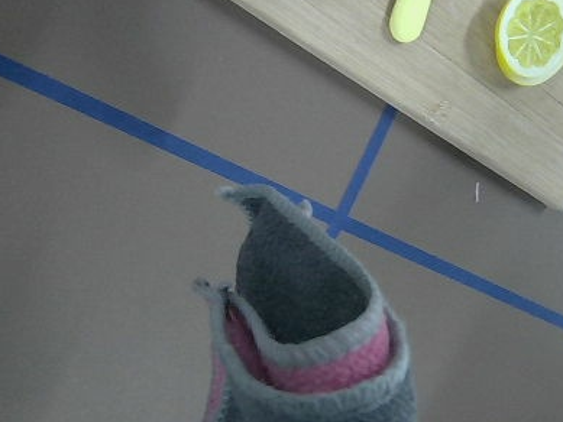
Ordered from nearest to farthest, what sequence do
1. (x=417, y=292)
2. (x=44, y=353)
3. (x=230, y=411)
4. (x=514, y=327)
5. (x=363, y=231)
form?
(x=230, y=411) < (x=44, y=353) < (x=363, y=231) < (x=417, y=292) < (x=514, y=327)

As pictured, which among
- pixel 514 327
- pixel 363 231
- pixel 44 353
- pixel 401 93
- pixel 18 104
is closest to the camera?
pixel 18 104

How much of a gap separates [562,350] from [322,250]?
17.14 inches

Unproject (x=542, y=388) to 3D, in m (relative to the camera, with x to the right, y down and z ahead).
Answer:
(0.218, 0.149, 0.555)

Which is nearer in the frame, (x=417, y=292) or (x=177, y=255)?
(x=177, y=255)

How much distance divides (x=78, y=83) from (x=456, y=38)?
0.758 feet

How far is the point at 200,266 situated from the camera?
0.410m

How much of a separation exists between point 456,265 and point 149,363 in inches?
8.90

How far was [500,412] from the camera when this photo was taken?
0.543 meters

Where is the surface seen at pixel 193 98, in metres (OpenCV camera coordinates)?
(-0.050, -0.063, 0.383)

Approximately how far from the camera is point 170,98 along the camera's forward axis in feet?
1.239

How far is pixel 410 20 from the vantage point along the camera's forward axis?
39.9cm

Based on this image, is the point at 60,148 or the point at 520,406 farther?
the point at 520,406

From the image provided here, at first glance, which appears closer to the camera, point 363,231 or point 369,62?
point 369,62

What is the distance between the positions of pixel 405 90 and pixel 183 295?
18.7 centimetres

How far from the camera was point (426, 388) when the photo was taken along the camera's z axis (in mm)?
505

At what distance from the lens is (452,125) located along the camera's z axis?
43.8cm

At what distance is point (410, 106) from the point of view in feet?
1.385

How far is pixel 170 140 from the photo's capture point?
1.257ft

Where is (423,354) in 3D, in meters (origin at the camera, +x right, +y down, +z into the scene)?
(0.105, 0.107, 0.496)

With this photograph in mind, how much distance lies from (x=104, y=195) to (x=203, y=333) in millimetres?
107

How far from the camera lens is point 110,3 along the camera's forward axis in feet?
1.161

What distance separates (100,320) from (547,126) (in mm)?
328
